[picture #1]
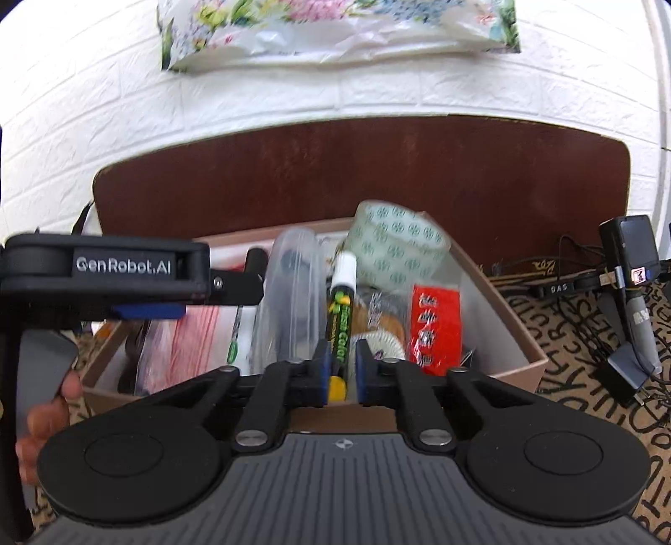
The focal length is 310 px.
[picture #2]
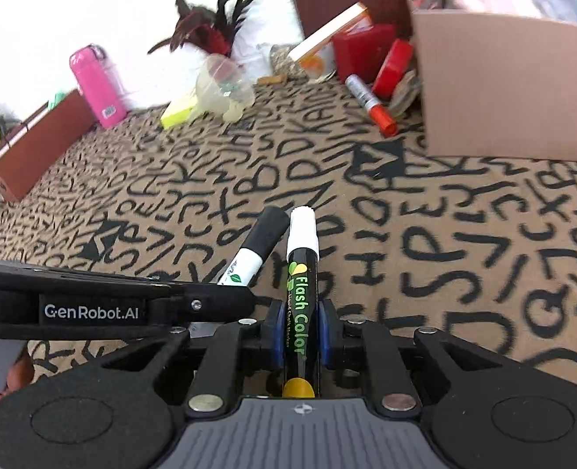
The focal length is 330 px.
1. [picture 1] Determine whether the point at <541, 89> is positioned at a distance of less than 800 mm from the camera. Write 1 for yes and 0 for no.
1
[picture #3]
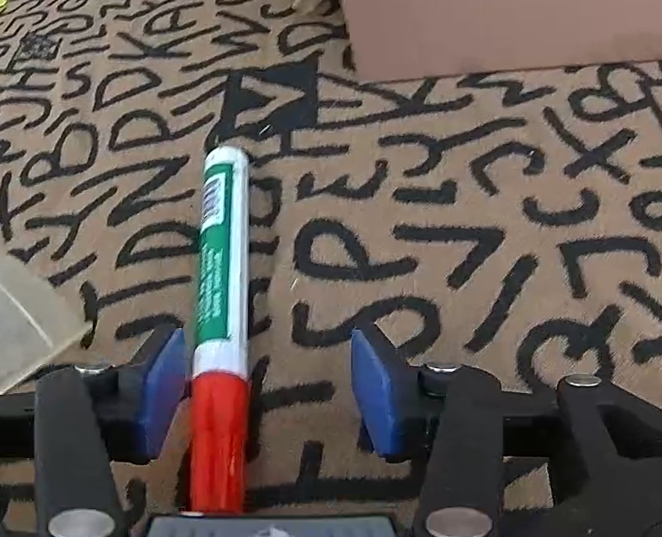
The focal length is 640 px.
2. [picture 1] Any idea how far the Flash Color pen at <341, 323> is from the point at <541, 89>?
Approximately 440 mm.
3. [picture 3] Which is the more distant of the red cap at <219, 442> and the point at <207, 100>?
The point at <207, 100>, it's more distant.
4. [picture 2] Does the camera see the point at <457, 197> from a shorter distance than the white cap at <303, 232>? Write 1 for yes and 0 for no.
0
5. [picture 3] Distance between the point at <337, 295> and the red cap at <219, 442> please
Roughly 62 mm in a straight line.
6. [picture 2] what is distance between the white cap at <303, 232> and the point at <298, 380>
Roughly 81 mm.
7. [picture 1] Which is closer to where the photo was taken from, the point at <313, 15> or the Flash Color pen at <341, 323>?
That would be the Flash Color pen at <341, 323>.
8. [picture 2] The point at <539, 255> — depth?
149 mm from the camera.
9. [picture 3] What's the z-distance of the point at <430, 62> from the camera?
Roughly 260 mm.
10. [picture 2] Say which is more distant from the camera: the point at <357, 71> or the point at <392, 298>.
The point at <357, 71> is farther.
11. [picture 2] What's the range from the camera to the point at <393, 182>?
Roughly 230 mm from the viewpoint.
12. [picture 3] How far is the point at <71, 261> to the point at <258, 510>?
Estimated: 131 mm.
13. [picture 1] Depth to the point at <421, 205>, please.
Around 372 mm.
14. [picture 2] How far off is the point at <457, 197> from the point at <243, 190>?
Straight line: 173 mm.
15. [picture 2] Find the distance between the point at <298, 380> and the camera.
Close to 104 mm.
